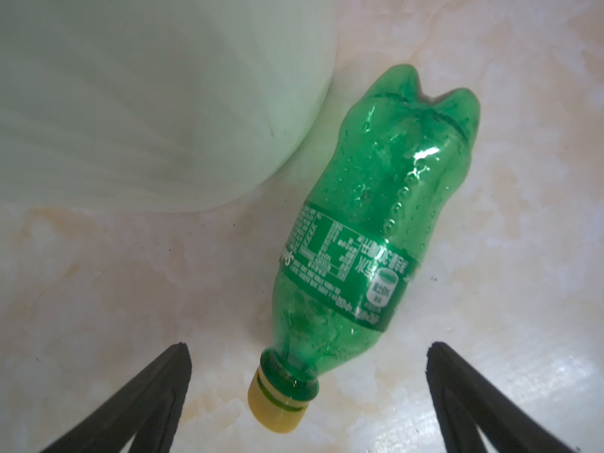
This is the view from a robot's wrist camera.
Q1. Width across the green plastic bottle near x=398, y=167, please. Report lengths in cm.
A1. 5.3

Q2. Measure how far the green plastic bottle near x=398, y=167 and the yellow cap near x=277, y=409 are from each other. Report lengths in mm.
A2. 115

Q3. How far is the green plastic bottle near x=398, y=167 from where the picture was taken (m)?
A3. 0.104

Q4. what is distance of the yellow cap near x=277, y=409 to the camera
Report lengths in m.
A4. 0.116

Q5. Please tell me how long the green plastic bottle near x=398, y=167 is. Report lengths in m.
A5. 0.158

